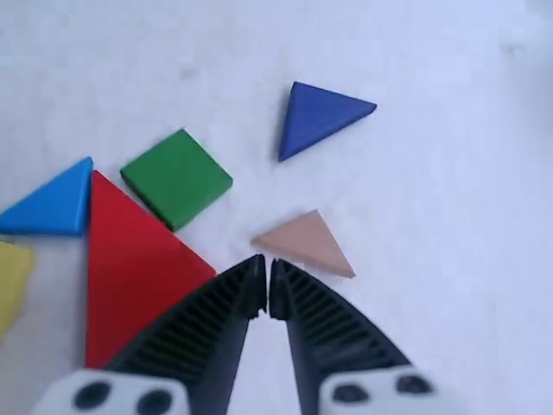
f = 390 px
Say how far the spot at [406, 64] is from the spot at [301, 48]. Report lengths in metres. Leave out the unit.
Answer: 0.065
In this picture, how far from the camera is the spot at [406, 64] in metres? Leave out the unit.
Answer: 0.233
Who's closer to the camera, the spot at [325, 118] or the spot at [108, 303]?
Answer: spot at [108, 303]
Tell me the distance from the viewpoint to the spot at [5, 153]. Report lengths in metres. Leave out the unit.
Answer: 0.161
Verify: the spot at [428, 341] has smaller depth from the camera than the spot at [282, 38]. Write 1 for yes and 0 for no.
Answer: 1
What distance separates the spot at [301, 48] from the camera in metres? Leave out the unit.
Answer: 0.220
how far away is the spot at [5, 153] from the spot at [325, 118]
Report lengths in metres. Leave out the unit.
Answer: 0.143
